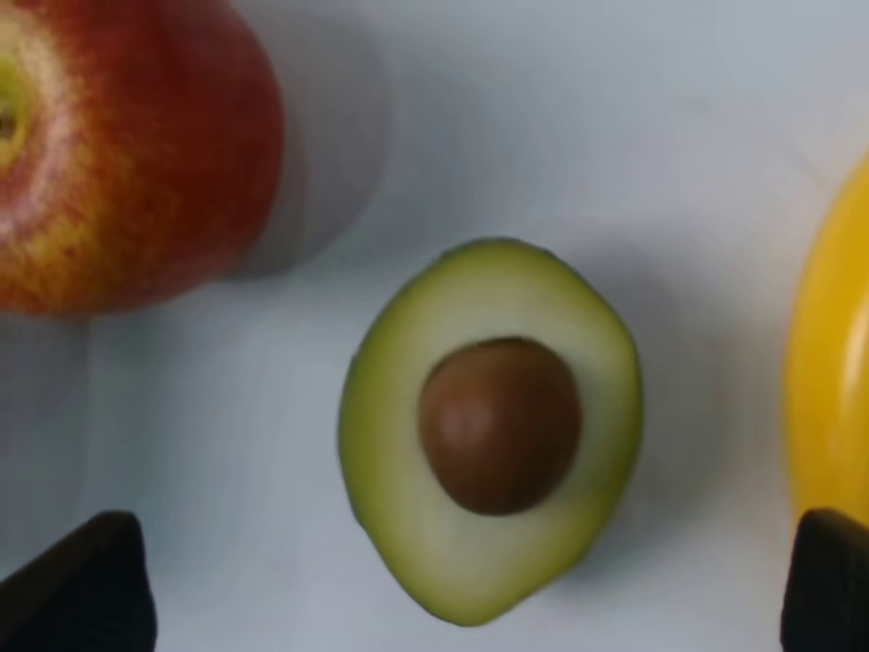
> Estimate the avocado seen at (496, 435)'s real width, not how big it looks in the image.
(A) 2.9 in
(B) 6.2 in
A
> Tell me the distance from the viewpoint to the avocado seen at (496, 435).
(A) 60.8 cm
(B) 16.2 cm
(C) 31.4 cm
B
